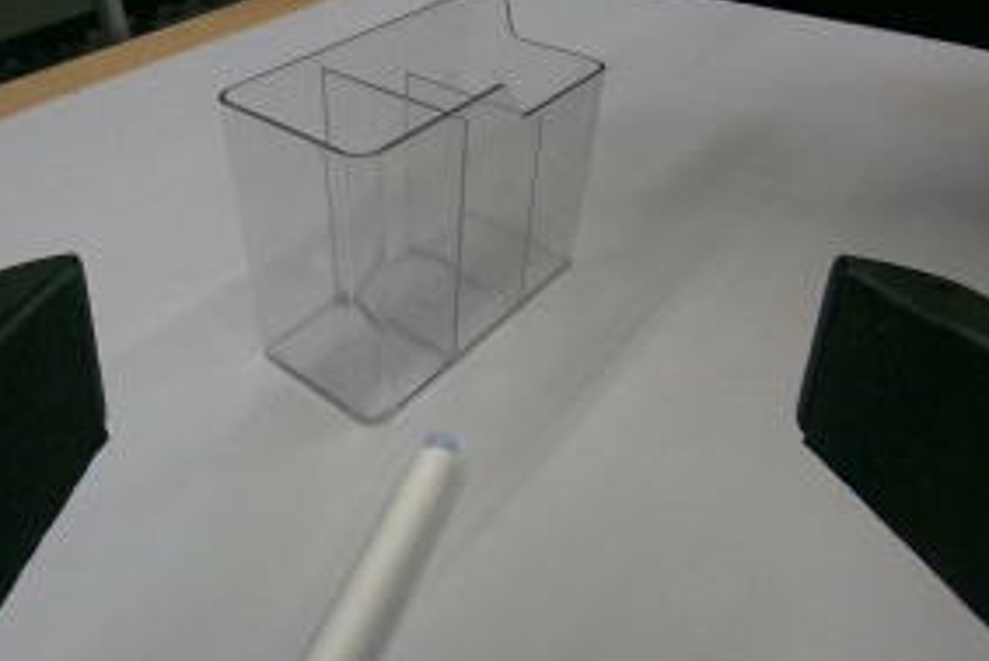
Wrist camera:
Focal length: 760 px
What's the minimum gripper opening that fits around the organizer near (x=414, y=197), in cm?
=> 13.3 centimetres
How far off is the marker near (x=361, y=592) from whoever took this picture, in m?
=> 0.201 metres
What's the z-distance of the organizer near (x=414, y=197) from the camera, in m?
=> 0.214 metres
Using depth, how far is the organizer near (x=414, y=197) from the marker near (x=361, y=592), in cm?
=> 10.8 centimetres
